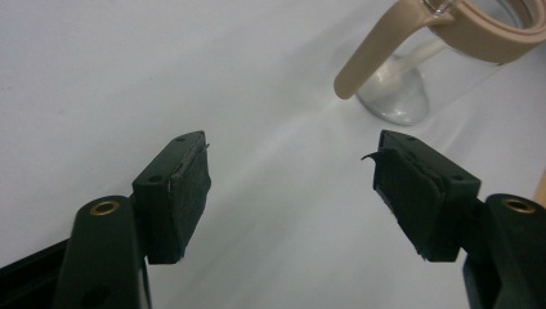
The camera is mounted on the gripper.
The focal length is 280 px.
Q1. How big is the depth gap between the spot at pixel (265,62) and the spot at pixel (414,272)? (in centimetres) Digits only.
A1. 3.8

Q2. How big is the depth gap between the spot at pixel (298,32) and the spot at pixel (57,170)? (in centimetres) Digits only.
A2. 10.0

Q3. How big is the depth gap between the spot at pixel (524,92) and the spot at pixel (417,289)? (in centimetres) Digits only.
A3. 13.3

Q4. Could you estimate how far the spot at pixel (439,213) is from the camera? (in centimetres) Digits only.
A4. 7.1

Q5. How far is it from the spot at pixel (414,272) over to the spot at pixel (265,62)? (in centimetres) Digits only.
A5. 18.6

Q6. what is distance between the spot at pixel (524,92) and the spot at pixel (57,170)
(in centimetres) Digits only.
A6. 44.0

Q7. Estimate how far the spot at pixel (439,213) lies from the spot at pixel (298,32) in the physical scene. (in centimetres) Digits only.
A7. 21.8

